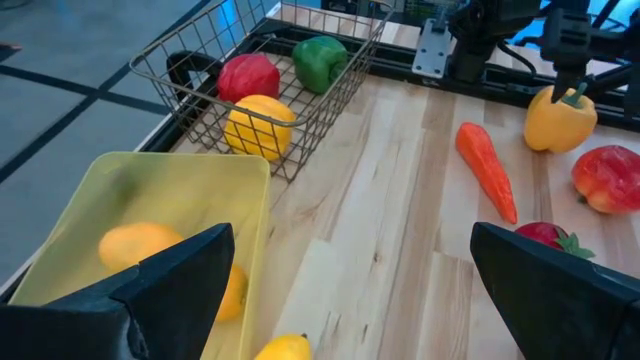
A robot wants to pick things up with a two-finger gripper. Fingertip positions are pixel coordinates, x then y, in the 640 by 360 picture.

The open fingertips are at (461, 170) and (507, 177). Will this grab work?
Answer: Yes

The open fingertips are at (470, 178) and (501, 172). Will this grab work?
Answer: Yes

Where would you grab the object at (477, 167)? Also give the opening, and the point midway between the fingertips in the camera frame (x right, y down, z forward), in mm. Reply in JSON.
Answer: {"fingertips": [[457, 168], [502, 162]], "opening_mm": 65, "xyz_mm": [206, -24, 422]}

